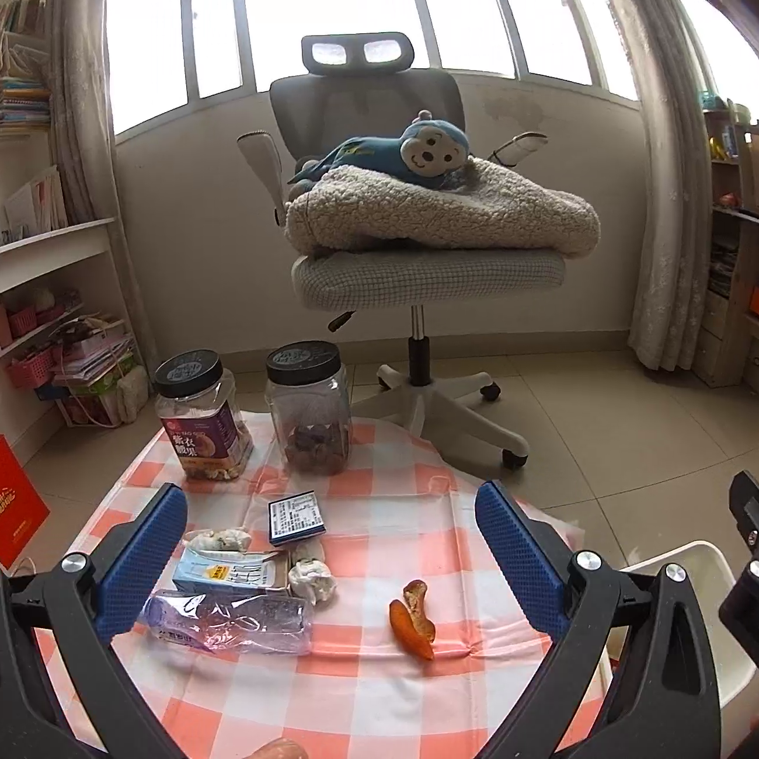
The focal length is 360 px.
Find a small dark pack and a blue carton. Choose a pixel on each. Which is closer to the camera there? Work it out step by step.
Small dark pack: pixel (295, 516), depth: about 36.5 cm
Blue carton: pixel (231, 574), depth: about 31.3 cm
Compare the depths: 31.3 < 36.5
Answer: blue carton
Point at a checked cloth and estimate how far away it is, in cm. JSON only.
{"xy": [373, 695], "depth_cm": 21.5}
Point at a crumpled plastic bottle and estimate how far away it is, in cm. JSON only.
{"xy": [228, 625], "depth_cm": 25.2}
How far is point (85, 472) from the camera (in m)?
0.954
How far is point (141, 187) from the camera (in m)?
1.089
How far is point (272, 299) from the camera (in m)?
1.287
